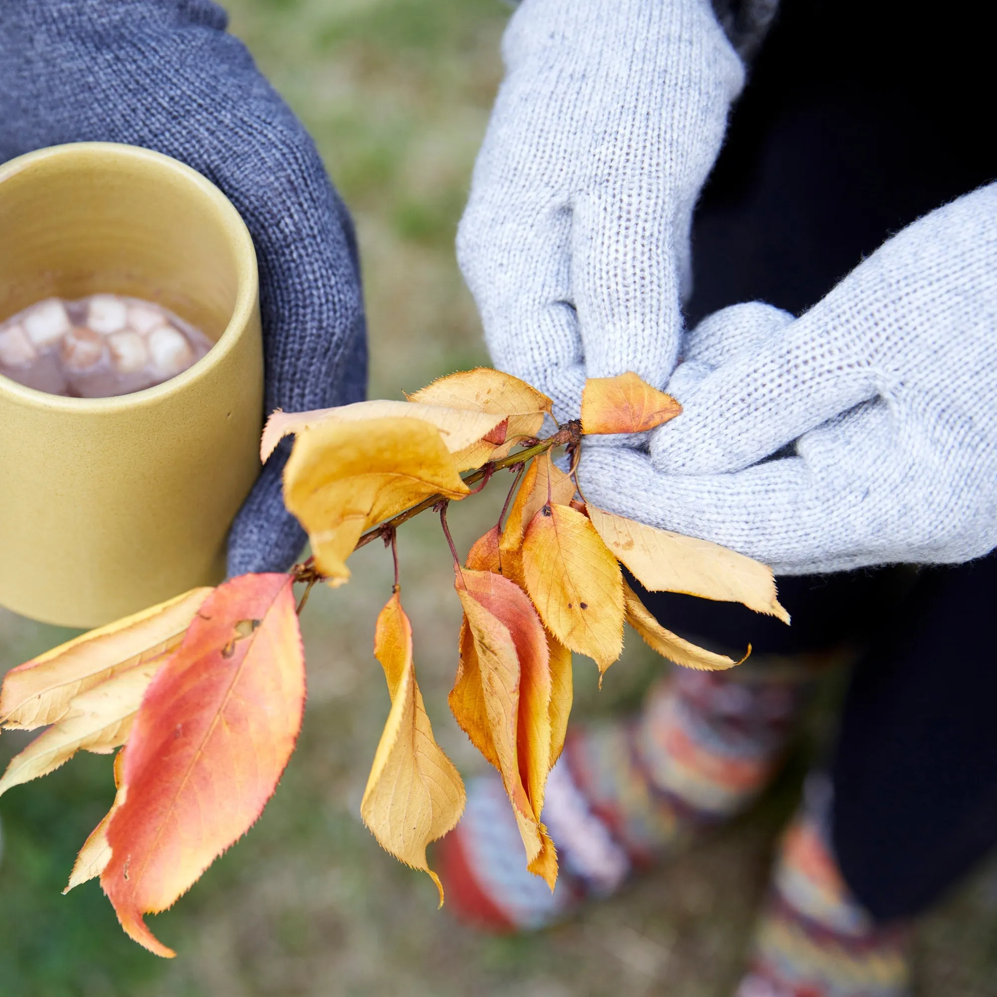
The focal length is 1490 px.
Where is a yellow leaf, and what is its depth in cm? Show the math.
Pixel: (507, 700)
Opposite edges: (483, 571), (552, 888)
Apparent size = √((552 − 483)² + (888 − 571)²) = 324 px
Real size ≈ 9.8 cm
Distance = focal length × real size / apparent size = 1490 × 9.8 / 324 = 45.1 cm
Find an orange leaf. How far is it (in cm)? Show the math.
Pixel: (205, 747)
Opposite edges: (127, 933), (280, 574)
Apparent size = √((280 − 127)² + (933 − 574)²) = 390 px
Real size ≈ 10.9 cm
Distance = focal length × real size / apparent size = 1490 × 10.9 / 390 = 41.6 cm
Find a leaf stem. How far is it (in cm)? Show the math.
Pixel: (476, 475)
Opposite edges: (355, 547), (580, 425)
Apparent size = √((580 − 355)² + (547 − 425)²) = 256 px
Real size ≈ 8.3 cm
Distance = focal length × real size / apparent size = 1490 × 8.3 / 256 = 48.3 cm
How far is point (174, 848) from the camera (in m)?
0.415
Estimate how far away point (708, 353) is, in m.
0.560
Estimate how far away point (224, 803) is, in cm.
41.6
